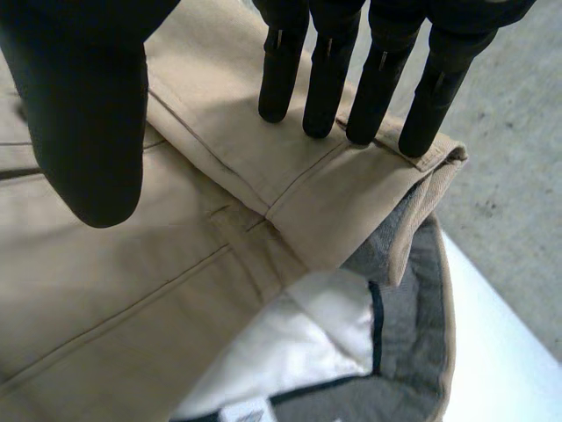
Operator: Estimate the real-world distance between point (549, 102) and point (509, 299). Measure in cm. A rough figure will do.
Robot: 28 centimetres
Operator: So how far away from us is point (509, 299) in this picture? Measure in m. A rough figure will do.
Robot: 0.50 metres
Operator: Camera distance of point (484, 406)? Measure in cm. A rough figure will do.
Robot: 27 centimetres
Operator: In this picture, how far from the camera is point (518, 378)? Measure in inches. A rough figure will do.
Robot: 14 inches
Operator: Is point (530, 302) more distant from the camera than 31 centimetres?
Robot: yep
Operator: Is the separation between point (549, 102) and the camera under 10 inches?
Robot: nope
